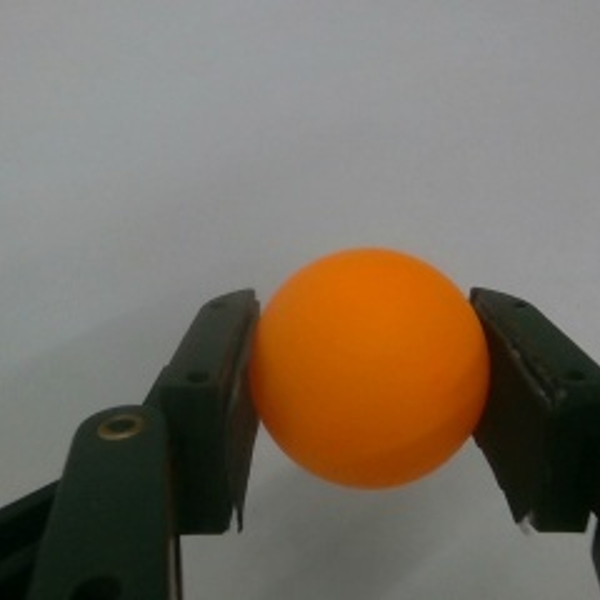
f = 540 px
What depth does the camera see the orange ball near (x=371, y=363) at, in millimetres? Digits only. 69
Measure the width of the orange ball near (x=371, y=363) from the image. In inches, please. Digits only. 1.4
